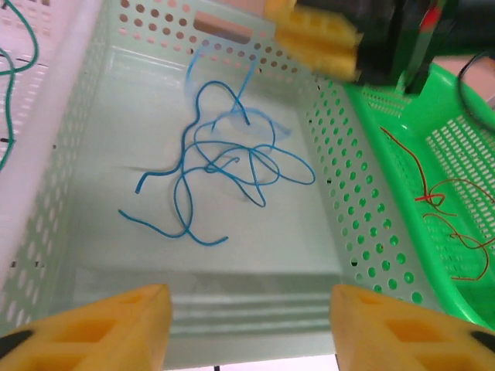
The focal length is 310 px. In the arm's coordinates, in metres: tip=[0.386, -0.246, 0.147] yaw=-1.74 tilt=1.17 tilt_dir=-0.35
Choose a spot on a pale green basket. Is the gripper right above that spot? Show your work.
Pale green basket: pixel (340, 193)
Spot straight below the gripper: (163, 364)
Offset right in the image: about 0.140 m
Offset up in the image: about 0.152 m
Image right, in the arm's axes = (cos(yaw), sin(yaw)) = (cos(-1.74), sin(-1.74)) = (-0.168, -0.986)
Image up, in the arm's axes = (-sin(yaw), cos(yaw)) = (0.986, -0.168)
Move = offset right * image right + offset up * image up = 0.140 * (-0.168, -0.986) + 0.152 * (0.986, -0.168) = (0.126, -0.164) m
New position = tip + move = (0.386, -0.246) + (0.126, -0.164) = (0.512, -0.410) m
Distance to move = sqrt(0.126^2 + (-0.164)^2) = 0.207 m
Lined up (within 0.02 m)? 0.207 >= 0.02, so no
